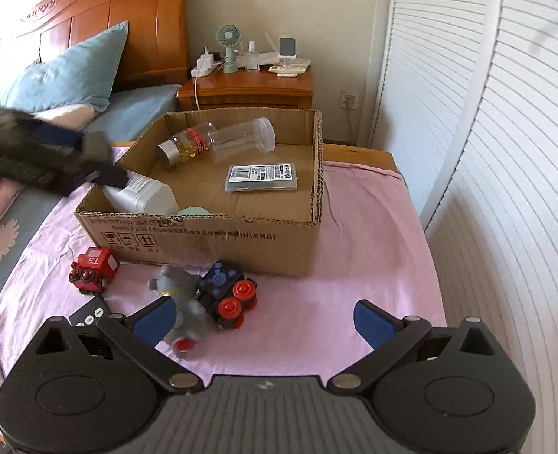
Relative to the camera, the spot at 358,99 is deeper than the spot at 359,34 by 22.9cm.
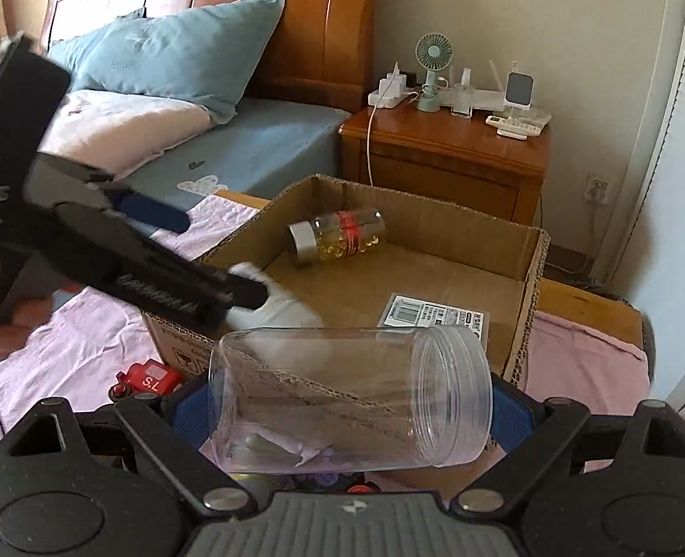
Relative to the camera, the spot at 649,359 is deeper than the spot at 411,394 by 60.7cm.
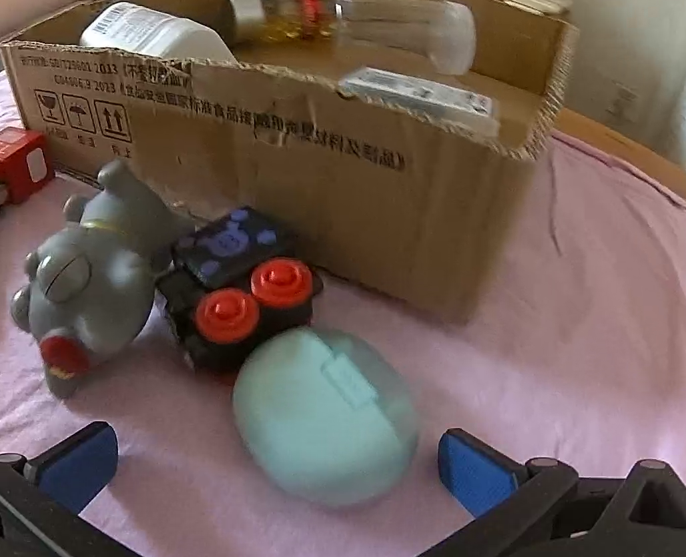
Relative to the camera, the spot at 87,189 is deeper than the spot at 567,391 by 5.1cm.
